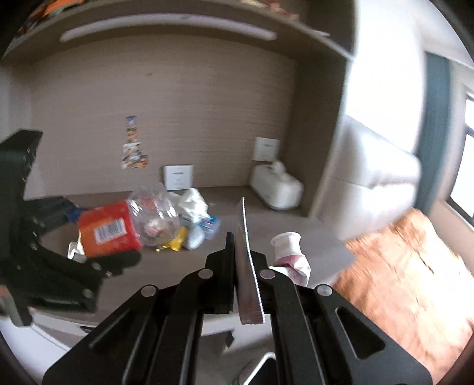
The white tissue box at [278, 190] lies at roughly 52.0 cm from the camera.
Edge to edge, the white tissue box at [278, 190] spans 10.6 cm.
